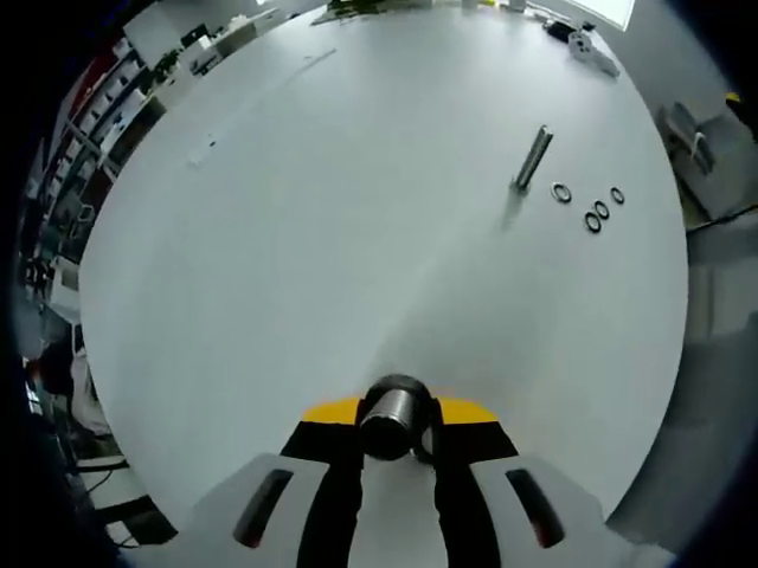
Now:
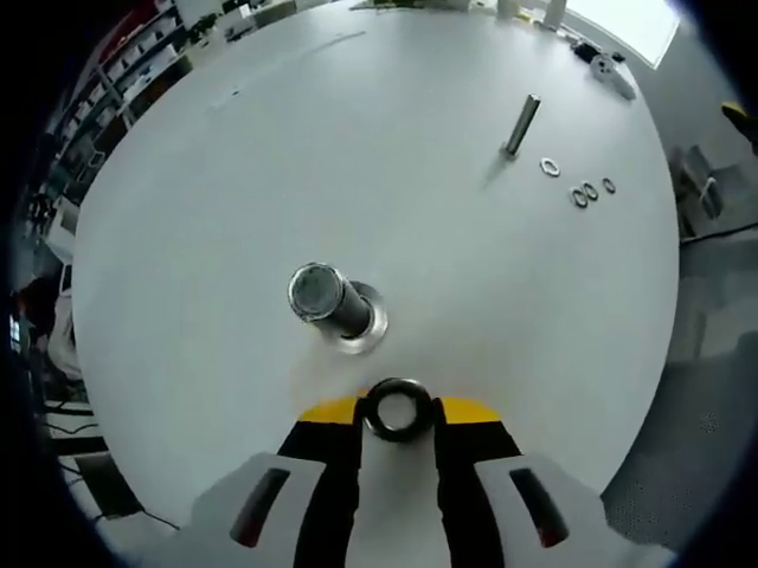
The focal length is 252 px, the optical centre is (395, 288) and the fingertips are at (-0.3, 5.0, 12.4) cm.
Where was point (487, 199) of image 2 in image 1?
[505, 242]
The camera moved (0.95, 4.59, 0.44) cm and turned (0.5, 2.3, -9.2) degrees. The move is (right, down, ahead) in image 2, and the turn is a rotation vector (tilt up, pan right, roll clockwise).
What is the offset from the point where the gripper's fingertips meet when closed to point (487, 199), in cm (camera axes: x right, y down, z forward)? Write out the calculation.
Match in image 1: (505, 242)
Lens distortion: too large to triangulate
Estimated depth ≈ 15.6 cm
Right of the camera ≈ 6.3 cm
Down from the camera ≈ -6.1 cm
Offset = (right, down, depth) − fingertips = (6.3, -6.1, 15.6) − (-0.3, 5.0, 12.4) = (6.6, -11.1, 3.2) cm
Between the fingers? no
